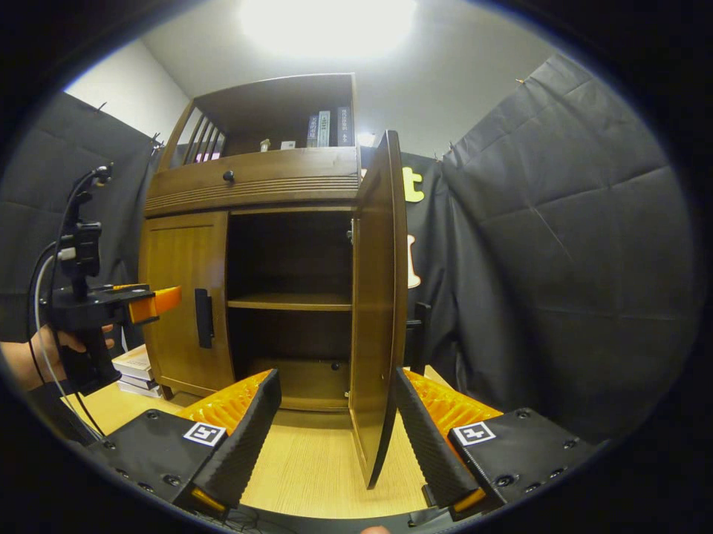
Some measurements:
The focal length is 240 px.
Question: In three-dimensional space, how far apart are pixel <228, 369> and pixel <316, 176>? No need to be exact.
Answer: It's about 50 centimeters.

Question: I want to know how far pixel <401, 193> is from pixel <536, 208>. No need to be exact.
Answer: It comes to 69 centimeters.

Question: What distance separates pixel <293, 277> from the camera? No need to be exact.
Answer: It's roughly 75 centimeters from the lens.

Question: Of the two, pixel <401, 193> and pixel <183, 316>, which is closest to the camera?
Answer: Looks like pixel <401, 193>.

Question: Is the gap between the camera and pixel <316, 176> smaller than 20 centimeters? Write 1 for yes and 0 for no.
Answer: 0

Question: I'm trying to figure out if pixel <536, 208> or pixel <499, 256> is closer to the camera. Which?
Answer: Pixel <536, 208> is nearer the lens.

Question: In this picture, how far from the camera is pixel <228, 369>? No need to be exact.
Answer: The camera is 42 centimeters from pixel <228, 369>.

